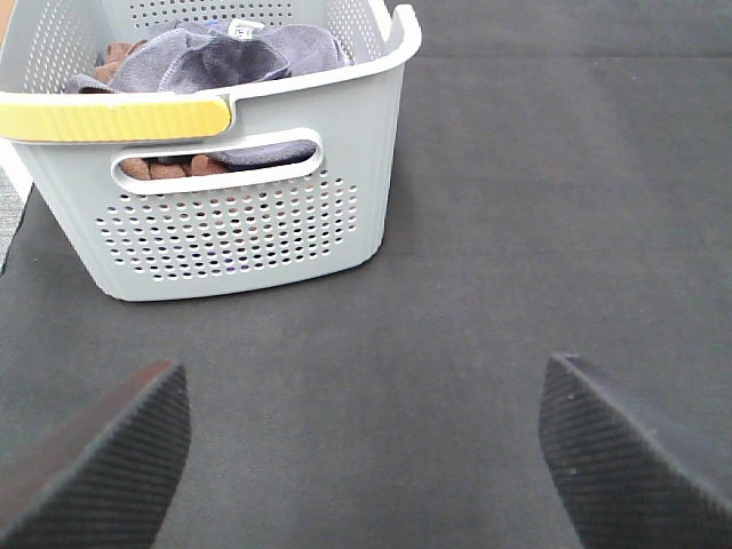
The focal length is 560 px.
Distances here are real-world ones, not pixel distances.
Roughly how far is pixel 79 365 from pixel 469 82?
0.49m

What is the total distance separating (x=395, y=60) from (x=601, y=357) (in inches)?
10.34

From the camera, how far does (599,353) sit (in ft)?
1.38

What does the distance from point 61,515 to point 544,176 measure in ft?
1.75

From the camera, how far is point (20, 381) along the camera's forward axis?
393 mm

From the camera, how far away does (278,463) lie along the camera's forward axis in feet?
1.18

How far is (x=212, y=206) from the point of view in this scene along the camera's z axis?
0.36 metres

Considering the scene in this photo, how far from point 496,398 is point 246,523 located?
181 mm

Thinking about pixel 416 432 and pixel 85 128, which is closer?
pixel 85 128

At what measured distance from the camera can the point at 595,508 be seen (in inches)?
3.89

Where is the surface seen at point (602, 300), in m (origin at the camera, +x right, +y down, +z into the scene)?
(0.190, 0.041, 0.453)

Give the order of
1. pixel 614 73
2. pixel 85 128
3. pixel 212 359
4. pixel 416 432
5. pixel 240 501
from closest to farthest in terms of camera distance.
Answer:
pixel 85 128 < pixel 240 501 < pixel 416 432 < pixel 212 359 < pixel 614 73

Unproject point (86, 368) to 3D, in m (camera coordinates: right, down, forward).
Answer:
(-0.195, 0.084, 0.401)

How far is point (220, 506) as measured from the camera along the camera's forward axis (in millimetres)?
343

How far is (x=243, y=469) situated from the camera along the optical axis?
35.8cm

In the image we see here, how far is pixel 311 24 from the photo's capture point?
632mm

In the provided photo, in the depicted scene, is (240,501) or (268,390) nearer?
(240,501)

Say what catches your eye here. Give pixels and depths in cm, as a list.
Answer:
- towel [217,56]: 47.9 cm
- yellow grip [109,118]: 29.0 cm
- grey perforated basket [245,228]: 38.2 cm
